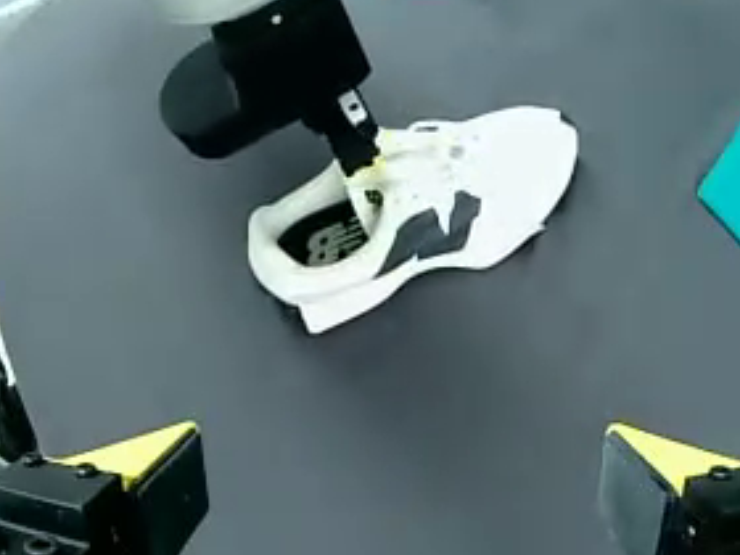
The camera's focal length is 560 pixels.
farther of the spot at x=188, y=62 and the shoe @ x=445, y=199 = shoe @ x=445, y=199
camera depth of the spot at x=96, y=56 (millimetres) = 665
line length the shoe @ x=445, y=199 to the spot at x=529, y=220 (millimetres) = 80
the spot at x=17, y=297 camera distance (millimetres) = 554
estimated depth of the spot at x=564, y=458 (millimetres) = 399
